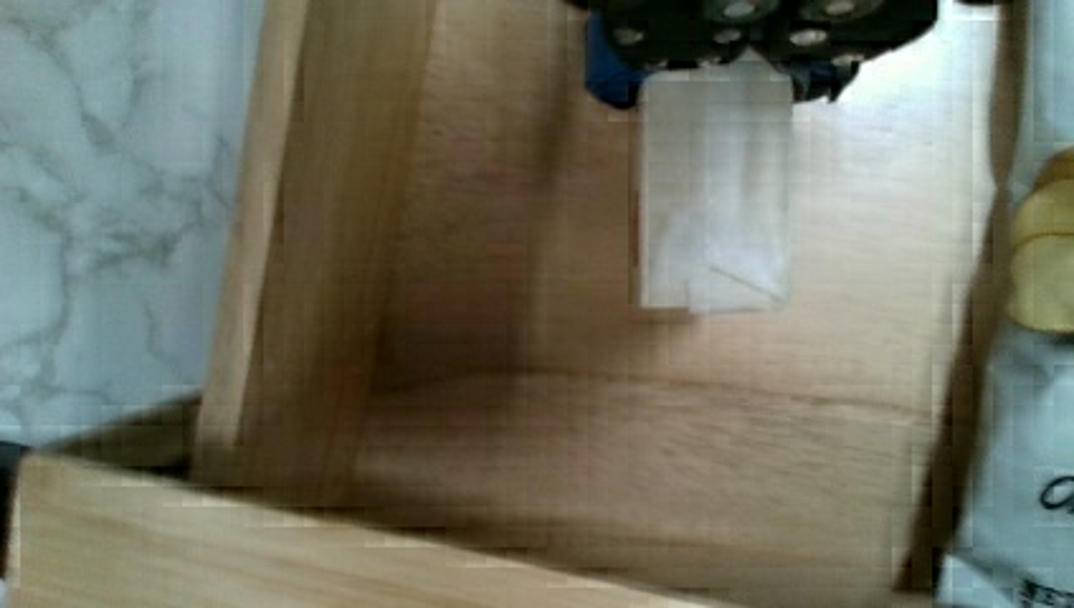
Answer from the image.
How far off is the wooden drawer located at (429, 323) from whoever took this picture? 23.5 cm.
